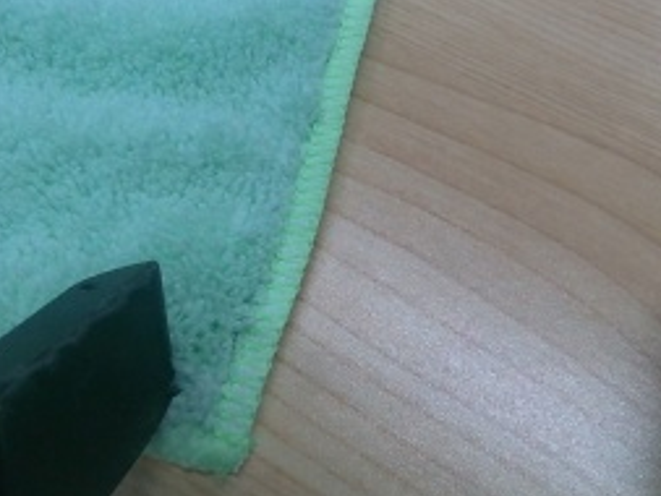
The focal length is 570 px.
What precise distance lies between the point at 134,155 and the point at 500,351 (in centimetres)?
8.2

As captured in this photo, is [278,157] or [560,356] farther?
[278,157]

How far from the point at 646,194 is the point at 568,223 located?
0.018m

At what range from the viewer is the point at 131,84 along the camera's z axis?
0.128 metres

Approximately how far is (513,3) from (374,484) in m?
0.113

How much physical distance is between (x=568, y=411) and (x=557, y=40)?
8.5 cm

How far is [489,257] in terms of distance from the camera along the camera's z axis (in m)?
0.105

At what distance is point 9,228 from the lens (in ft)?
0.385

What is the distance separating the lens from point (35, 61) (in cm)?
13.3

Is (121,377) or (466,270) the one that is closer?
(121,377)

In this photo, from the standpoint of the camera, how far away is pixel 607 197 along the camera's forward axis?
108 mm

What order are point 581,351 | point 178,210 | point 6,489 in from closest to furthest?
1. point 6,489
2. point 581,351
3. point 178,210

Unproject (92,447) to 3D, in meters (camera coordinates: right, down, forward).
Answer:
(-0.028, 0.024, 0.070)

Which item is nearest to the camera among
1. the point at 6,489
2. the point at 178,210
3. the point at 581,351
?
the point at 6,489

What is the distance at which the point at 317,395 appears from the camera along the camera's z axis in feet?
0.320

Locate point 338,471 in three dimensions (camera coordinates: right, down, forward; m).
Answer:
(0.001, 0.036, 0.092)

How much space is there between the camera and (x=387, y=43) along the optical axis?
0.132 m

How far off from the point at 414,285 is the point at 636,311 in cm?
4.1

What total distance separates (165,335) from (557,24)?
11.0cm

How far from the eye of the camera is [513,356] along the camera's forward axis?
96mm

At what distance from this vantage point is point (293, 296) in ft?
0.347

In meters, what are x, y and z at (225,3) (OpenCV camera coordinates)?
(-0.024, -0.057, 0.137)

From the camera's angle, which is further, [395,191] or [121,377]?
[395,191]
